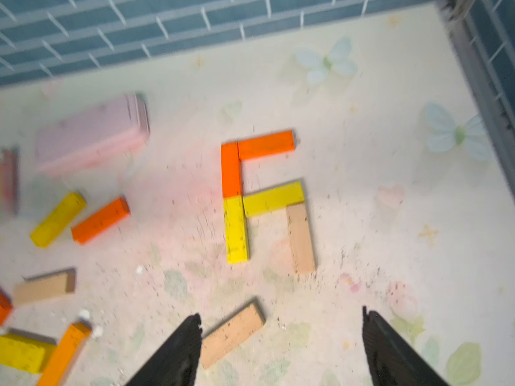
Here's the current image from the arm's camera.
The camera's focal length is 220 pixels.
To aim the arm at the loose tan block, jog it 6.1 centimeters to the left and 19.8 centimeters down.
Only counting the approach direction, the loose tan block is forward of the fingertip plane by 12.3 centimeters.
